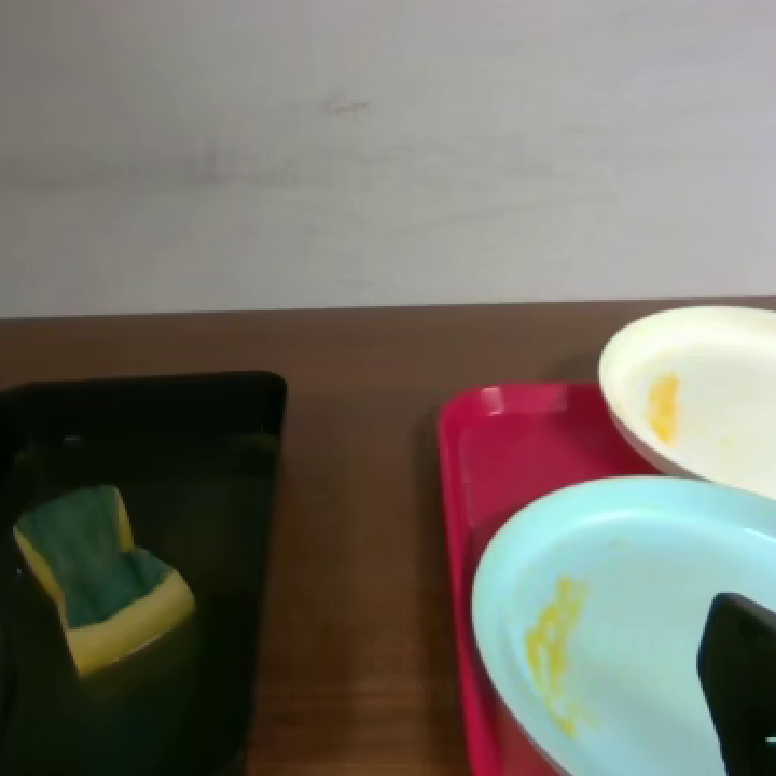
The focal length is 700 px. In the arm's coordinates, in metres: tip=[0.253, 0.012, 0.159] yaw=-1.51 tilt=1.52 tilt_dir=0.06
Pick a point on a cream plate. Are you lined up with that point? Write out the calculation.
Cream plate: at (774, 406)
Spot straight below the gripper: below the image
Offset right in the image ≈ 0.248 m
Offset up in the image ≈ 0.303 m
Image right, in the arm's axes = (cos(yaw), sin(yaw)) = (cos(-1.51), sin(-1.51)) = (0.061, -0.998)
Image up, in the arm's axes = (-sin(yaw), cos(yaw)) = (0.998, 0.061)
Move = offset right · image right + offset up · image up = 0.248 · (0.061, -0.998) + 0.303 · (0.998, 0.061) = (0.318, -0.229) m
Target = tip + move = (0.253, 0.012) + (0.318, -0.229) = (0.571, -0.217) m
Length of the move = √(0.318² + (-0.229)²) = 0.392 m
Lined up (within 0.02 m)? 0.392 ≥ 0.02, so no
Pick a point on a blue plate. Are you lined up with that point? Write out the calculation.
Blue plate: at (641, 615)
Spot straight below the gripper: below the image
Offset right in the image ≈ 0.118 m
Offset up in the image ≈ 0.154 m
Image right, in the arm's axes = (cos(yaw), sin(yaw)) = (cos(-1.51), sin(-1.51)) = (0.061, -0.998)
Image up, in the arm's axes = (-sin(yaw), cos(yaw)) = (0.998, 0.061)
Move = offset right · image right + offset up · image up = 0.118 · (0.061, -0.998) + 0.154 · (0.998, 0.061) = (0.161, -0.108) m
Target = tip + move = (0.253, 0.012) + (0.161, -0.108) = (0.414, -0.096) m
Length of the move = √(0.161² + (-0.108)²) = 0.194 m
Lined up (within 0.02 m)? 0.194 ≥ 0.02, so no
